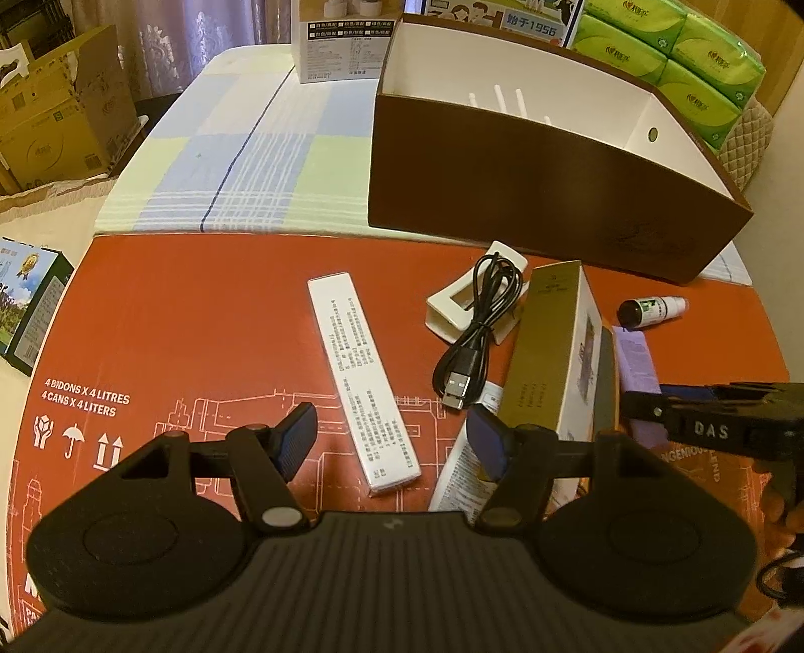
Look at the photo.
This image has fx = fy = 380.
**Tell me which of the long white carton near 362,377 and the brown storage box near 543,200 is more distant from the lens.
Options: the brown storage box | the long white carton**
the brown storage box

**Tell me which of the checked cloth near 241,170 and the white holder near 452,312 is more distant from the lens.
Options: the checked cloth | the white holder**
the checked cloth

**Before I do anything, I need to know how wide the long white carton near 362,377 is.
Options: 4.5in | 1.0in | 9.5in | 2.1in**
1.0in

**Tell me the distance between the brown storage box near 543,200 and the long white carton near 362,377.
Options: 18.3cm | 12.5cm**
18.3cm

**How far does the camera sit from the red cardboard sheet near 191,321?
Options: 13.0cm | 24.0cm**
24.0cm

